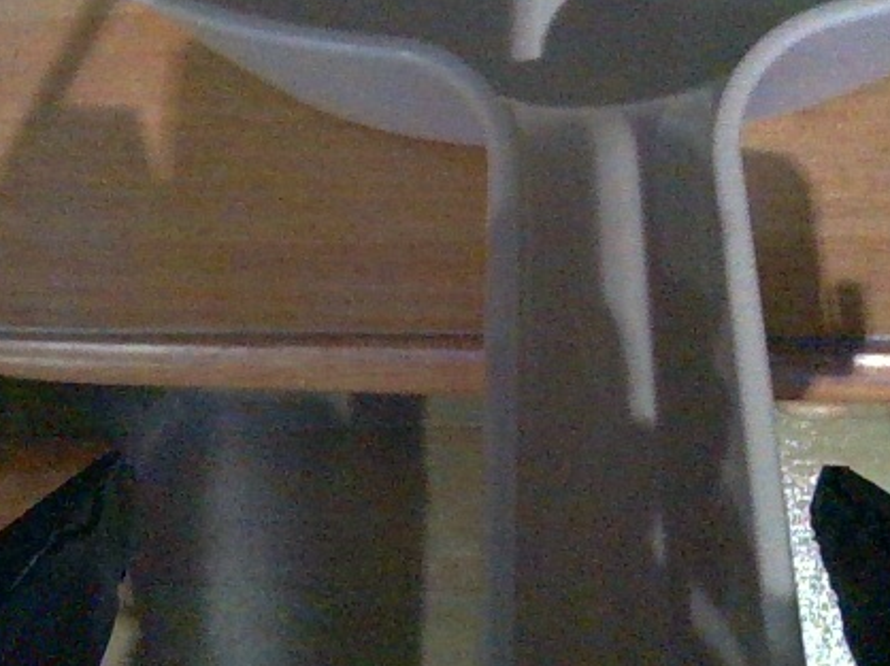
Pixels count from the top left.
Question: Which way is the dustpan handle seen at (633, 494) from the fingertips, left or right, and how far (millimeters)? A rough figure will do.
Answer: Right: 18 millimetres.

